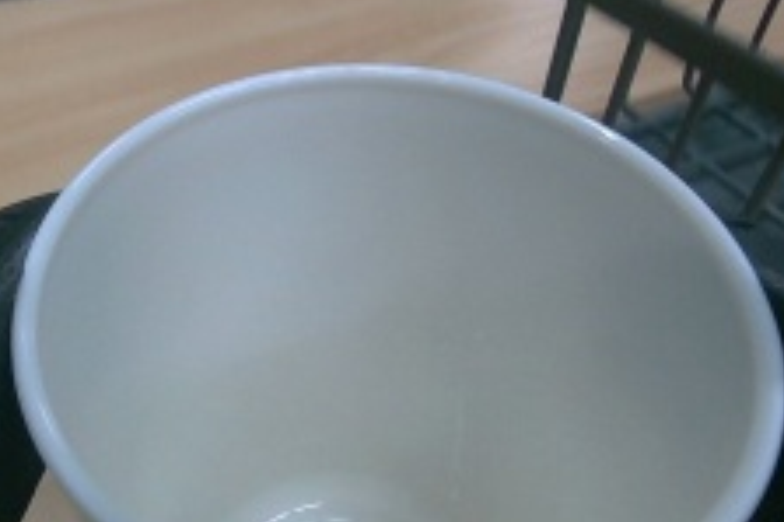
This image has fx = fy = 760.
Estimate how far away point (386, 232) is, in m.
0.099
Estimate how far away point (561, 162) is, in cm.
8.5
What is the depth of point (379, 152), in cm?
9.4
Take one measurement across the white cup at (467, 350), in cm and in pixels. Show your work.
True size ~ 6.5 cm
Edge pixels: (15, 350), (778, 350)
Size in the image = 778 - 15 = 763 px
